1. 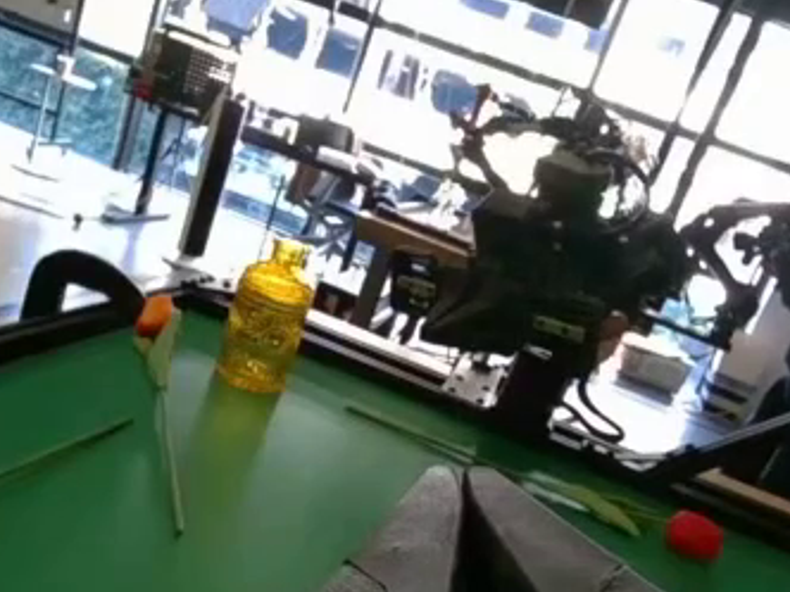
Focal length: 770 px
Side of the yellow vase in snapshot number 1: left.
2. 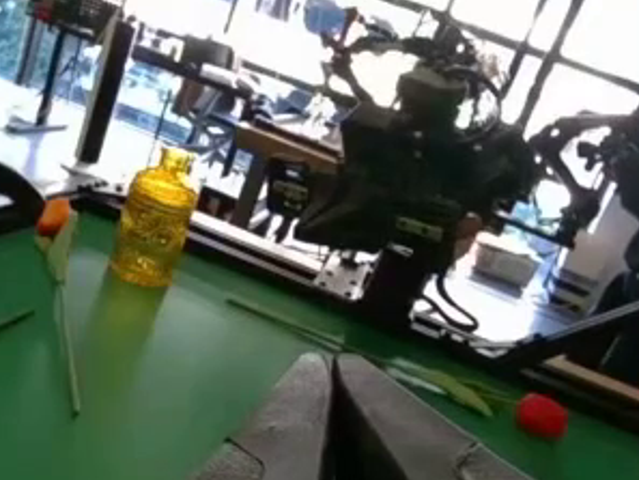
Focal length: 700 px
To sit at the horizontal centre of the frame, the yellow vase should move right.
